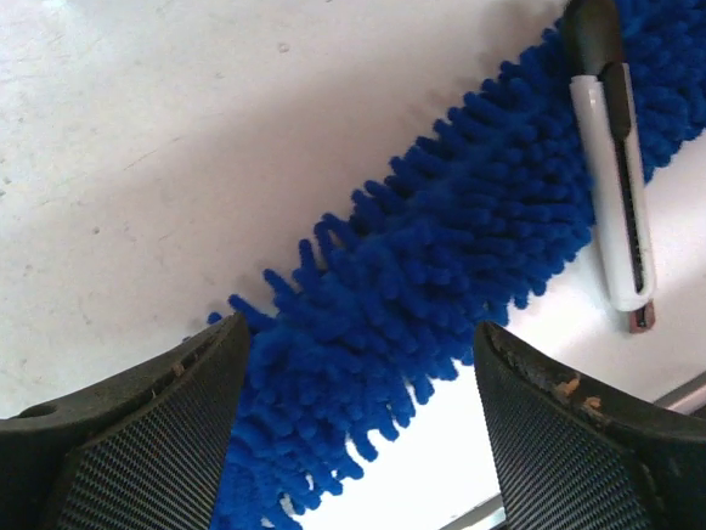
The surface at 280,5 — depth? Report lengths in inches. 9.4 inches
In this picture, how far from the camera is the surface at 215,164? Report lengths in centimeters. 23.4 centimeters
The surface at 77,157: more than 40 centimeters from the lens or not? nope
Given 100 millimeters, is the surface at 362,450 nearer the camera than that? nope
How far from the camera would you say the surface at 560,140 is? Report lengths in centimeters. 21.1 centimeters
